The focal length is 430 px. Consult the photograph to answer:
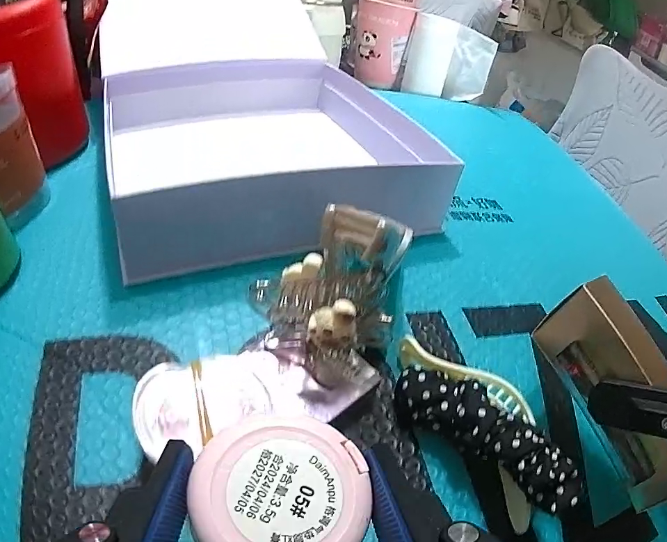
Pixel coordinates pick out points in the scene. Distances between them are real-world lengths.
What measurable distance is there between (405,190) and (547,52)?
2.365 metres

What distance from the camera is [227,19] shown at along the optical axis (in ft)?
1.256

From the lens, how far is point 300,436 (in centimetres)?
10.4

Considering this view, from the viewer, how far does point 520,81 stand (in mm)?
2026

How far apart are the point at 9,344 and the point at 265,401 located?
0.147m

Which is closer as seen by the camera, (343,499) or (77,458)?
(343,499)

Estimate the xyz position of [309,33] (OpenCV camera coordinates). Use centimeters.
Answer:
(-1.7, -26.1, 41.5)

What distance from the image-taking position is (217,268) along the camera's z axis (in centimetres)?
24.1

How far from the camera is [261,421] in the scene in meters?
0.105

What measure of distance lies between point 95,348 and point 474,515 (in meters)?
0.198

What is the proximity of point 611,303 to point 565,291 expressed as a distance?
14.2 centimetres

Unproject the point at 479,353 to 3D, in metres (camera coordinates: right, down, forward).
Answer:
(0.084, 0.044, 0.230)

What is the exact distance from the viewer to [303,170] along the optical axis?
22.6 cm

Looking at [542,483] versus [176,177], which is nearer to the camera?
[542,483]

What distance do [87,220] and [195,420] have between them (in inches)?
7.38

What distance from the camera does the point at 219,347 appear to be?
0.659ft

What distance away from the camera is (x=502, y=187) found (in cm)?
39.3

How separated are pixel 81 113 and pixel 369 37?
38.5cm

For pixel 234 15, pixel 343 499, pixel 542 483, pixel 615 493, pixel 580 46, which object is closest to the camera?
pixel 343 499

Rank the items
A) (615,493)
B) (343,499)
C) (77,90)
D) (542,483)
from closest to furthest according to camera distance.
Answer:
(343,499) → (542,483) → (615,493) → (77,90)

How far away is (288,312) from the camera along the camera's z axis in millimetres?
171

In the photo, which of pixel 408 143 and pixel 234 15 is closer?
pixel 408 143

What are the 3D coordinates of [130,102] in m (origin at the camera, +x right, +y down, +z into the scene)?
(-0.180, -0.165, 0.345)
